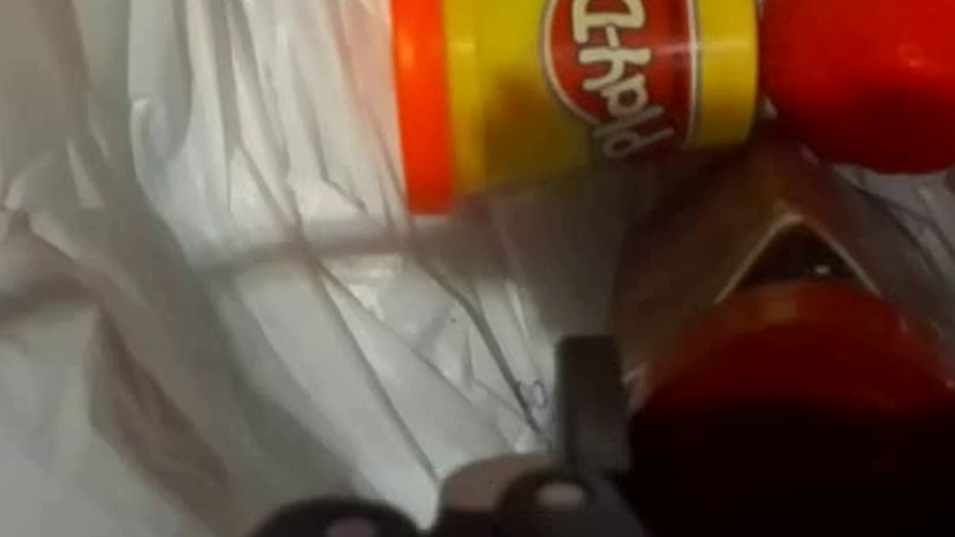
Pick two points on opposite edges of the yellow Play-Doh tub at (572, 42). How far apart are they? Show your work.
True size ≈ 5.5 cm
Edges: (392, 62), (756, 41)
Size in pixels = √((756 - 392)² + (62 - 41)²) = 365 px
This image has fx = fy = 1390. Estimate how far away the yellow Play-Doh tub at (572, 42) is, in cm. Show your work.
Depth = focal length · true size / size in pixels = 1390 · 5.5 / 365 = 20.9 cm
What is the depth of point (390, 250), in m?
0.250
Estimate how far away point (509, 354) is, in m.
0.256
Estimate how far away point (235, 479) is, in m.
0.216
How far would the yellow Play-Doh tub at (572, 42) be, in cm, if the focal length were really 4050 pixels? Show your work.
Depth = focal length · true size / size in pixels = 4050 · 5.5 / 365 = 61.0 cm
